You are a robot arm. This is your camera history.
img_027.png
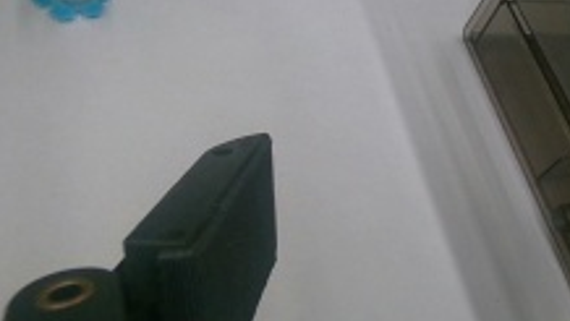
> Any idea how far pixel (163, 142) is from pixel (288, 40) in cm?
Roughly 7.0 cm.
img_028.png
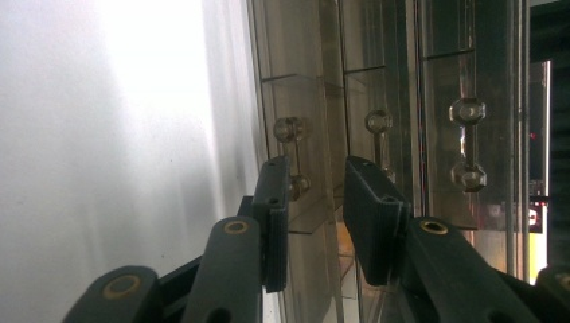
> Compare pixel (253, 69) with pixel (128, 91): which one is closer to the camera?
Pixel (128, 91).
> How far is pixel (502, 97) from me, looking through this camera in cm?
Roughly 10.8 cm.
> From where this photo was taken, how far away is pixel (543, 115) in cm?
Roughly 101.8 cm.
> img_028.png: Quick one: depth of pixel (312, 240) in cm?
Roughly 13.3 cm.
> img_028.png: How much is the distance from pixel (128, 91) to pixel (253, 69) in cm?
Roughly 6.2 cm.
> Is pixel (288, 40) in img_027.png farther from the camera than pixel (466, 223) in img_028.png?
Yes.
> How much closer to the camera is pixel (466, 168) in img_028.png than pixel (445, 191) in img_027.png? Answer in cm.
10.7 cm.
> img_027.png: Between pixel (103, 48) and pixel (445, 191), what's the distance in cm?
Roughly 13.7 cm.
